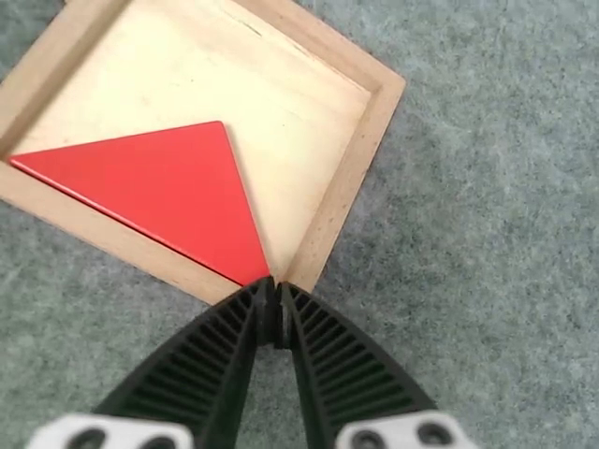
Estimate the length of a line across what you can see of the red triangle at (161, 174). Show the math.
Physical size ≈ 4.1 cm
Edges: (133, 228), (186, 126)
Size in the image = √((186 - 133)² + (228 - 126)²) = 115 px
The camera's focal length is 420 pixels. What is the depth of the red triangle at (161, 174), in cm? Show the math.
Distance = focal length · physical size / size in the image = 420 · 4.1 / 115 = 15.0 cm
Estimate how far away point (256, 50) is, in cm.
17.4
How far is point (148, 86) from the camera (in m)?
0.157
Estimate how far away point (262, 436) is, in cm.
14.7
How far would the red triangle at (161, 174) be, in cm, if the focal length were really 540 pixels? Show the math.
Distance = focal length · physical size / size in the image = 540 · 4.1 / 115 = 19.3 cm
